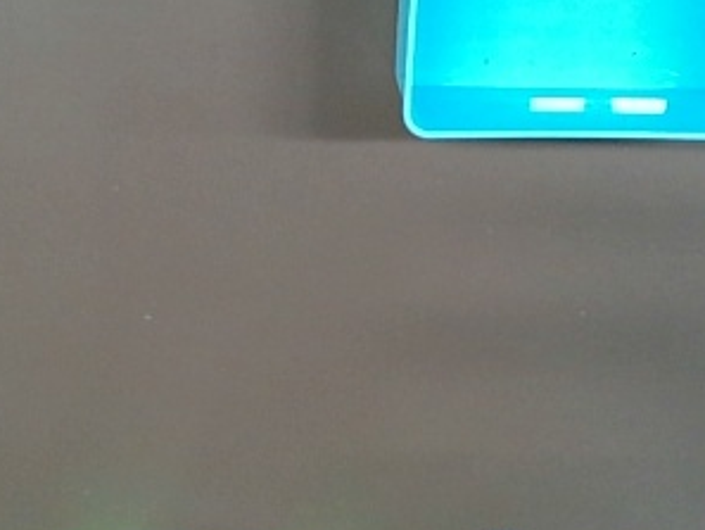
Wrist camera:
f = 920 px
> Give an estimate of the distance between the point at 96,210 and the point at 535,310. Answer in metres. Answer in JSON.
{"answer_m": 0.319}
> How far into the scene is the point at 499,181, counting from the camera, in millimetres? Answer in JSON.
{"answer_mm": 638}
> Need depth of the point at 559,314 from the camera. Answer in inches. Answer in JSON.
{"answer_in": 26.8}
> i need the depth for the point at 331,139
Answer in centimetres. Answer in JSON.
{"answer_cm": 61.4}
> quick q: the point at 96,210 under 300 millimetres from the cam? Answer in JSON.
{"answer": false}
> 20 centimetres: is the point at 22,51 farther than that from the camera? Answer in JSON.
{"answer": true}
